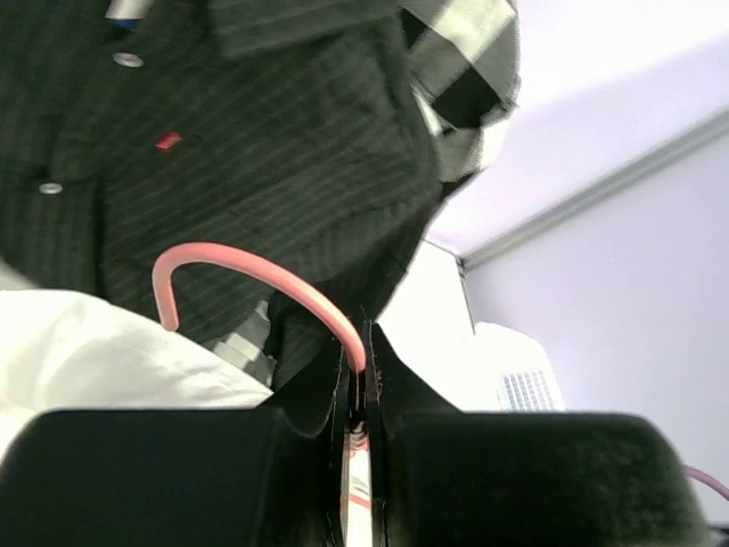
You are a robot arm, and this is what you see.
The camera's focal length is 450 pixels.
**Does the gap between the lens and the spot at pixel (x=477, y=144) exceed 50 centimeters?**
no

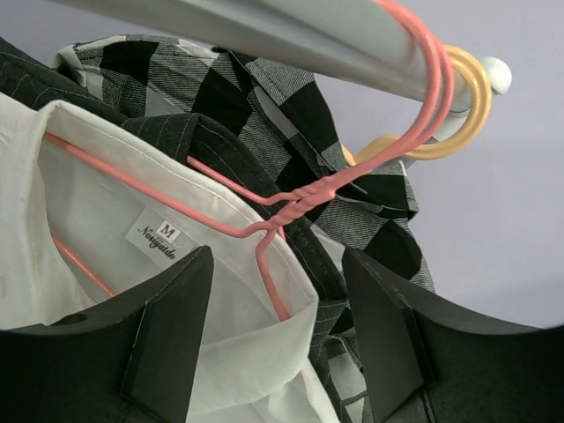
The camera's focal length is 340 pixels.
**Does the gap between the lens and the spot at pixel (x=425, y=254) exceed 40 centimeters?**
yes

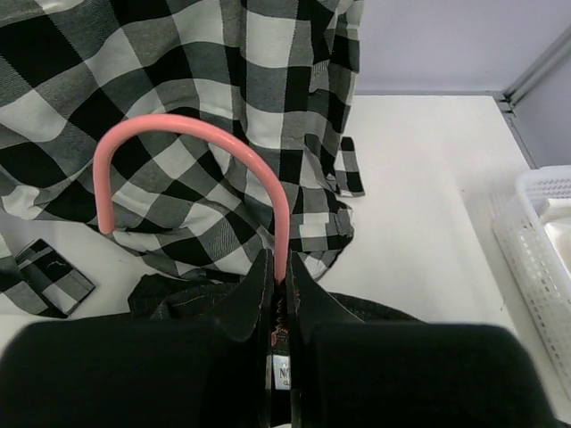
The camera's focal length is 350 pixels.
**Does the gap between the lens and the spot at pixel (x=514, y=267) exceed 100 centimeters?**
no

